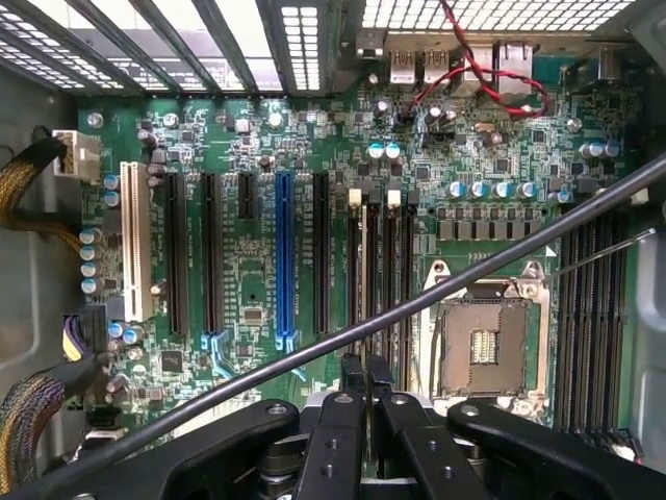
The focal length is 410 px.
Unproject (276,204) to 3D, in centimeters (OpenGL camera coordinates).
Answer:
(-3.1, 2.7, -22.5)

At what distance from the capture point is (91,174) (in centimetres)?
21.8

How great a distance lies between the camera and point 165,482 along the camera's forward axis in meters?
0.07

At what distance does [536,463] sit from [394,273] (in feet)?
0.49

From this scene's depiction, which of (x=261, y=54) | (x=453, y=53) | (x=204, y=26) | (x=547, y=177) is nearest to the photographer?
(x=204, y=26)

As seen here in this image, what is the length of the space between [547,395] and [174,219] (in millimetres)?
240

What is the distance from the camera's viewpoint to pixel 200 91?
0.727 ft

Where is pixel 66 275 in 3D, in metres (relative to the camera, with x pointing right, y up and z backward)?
(-0.147, -0.011, -0.224)

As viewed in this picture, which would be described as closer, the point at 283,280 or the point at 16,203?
the point at 16,203

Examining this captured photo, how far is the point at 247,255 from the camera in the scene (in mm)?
234

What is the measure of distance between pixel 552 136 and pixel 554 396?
6.04 inches

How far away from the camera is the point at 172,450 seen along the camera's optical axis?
0.09 meters

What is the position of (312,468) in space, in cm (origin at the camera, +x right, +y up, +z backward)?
(-0.4, -4.0, -7.7)

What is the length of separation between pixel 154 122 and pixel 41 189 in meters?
0.07

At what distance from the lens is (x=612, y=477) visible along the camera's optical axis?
0.250 ft

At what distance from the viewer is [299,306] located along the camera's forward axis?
0.778 feet

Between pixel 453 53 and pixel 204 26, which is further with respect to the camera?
pixel 453 53

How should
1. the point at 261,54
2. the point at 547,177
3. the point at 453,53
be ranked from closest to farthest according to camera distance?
the point at 261,54
the point at 453,53
the point at 547,177

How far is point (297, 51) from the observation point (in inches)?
6.57

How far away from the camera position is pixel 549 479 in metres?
0.09

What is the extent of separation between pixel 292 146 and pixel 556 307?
0.18 metres

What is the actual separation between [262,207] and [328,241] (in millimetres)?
42

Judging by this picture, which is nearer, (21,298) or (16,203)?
(16,203)
